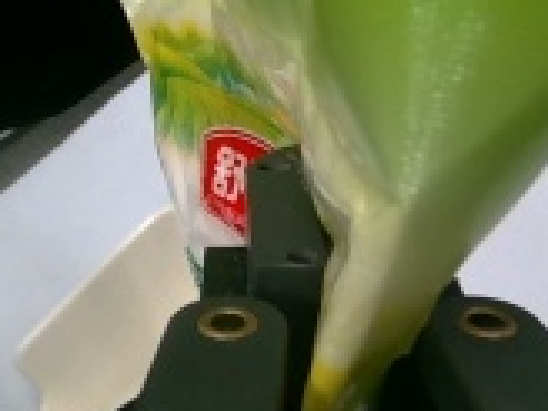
**What is the distance between the camera and the spot at x=205, y=339? Answer in a sentence.**
The camera is 7.2 cm from the spot at x=205, y=339.

**What is the distance between the camera and the tray at pixel x=88, y=342? Answer in a sentence.**
The camera is 38.5 cm from the tray at pixel x=88, y=342.

**What is the distance between the camera and the spot at x=509, y=335? Answer in a sentence.**
The camera is 7.4 cm from the spot at x=509, y=335.

**What is the distance between the camera and the spot at x=542, y=238? Answer in a sentence.**
The camera is 42.4 cm from the spot at x=542, y=238.

**What is the distance between the camera and the spot at x=362, y=359? Answer in a sentence.**
The camera is 7.7 cm from the spot at x=362, y=359.

